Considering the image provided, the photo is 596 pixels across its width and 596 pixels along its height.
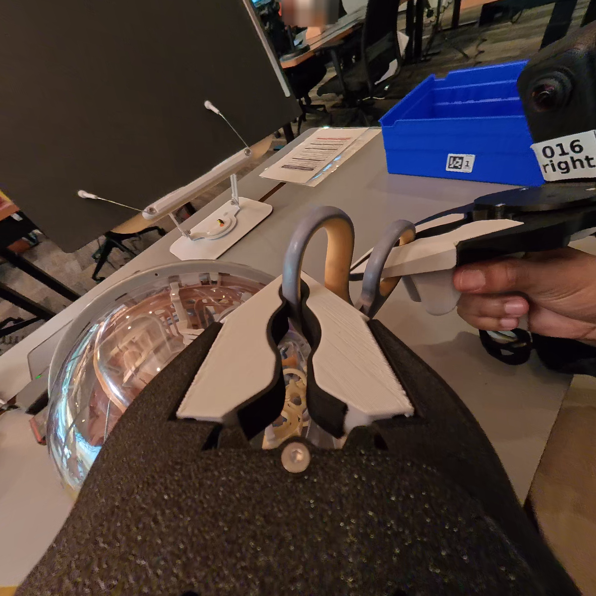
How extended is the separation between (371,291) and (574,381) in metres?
0.252

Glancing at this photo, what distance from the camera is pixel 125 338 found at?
147mm

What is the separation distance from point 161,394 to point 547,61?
9.86 inches

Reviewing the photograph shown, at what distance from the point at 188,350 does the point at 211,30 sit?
535mm

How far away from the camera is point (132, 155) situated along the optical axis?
38.0 cm

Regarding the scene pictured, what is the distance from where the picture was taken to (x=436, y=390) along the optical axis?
70 millimetres

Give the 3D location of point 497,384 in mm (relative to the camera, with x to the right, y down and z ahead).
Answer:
(194, 84, 244)

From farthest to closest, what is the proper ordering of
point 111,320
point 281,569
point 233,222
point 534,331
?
point 233,222 > point 534,331 > point 111,320 > point 281,569

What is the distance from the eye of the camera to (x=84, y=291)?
2.012 metres

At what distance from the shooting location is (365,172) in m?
0.555

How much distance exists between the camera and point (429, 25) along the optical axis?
3.821 m

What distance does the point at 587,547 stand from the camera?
0.192 meters

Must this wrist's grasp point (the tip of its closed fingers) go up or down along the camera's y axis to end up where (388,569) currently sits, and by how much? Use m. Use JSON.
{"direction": "down", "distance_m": 0.056}

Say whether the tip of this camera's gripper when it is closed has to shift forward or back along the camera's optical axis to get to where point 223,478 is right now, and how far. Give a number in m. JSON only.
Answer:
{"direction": "back", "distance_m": 0.104}

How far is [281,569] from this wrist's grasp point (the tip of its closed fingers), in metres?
0.127

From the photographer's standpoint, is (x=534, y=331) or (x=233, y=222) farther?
(x=233, y=222)

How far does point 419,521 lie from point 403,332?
281 mm

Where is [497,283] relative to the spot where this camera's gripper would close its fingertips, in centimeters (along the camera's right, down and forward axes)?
(12.7, 0.5, 0.6)

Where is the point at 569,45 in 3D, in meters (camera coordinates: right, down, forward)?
(0.143, -0.133, 0.132)

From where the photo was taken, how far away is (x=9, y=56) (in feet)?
1.016

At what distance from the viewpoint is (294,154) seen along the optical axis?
732 mm

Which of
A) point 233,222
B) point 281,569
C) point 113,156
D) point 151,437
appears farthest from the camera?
point 233,222

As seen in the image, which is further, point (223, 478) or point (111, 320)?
point (111, 320)

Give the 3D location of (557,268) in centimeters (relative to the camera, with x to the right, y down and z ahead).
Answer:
(16.3, -1.9, 15.7)

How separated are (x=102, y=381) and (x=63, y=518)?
0.290 meters

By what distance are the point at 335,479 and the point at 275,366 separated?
3.5 centimetres

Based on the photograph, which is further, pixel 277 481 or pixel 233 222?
pixel 233 222
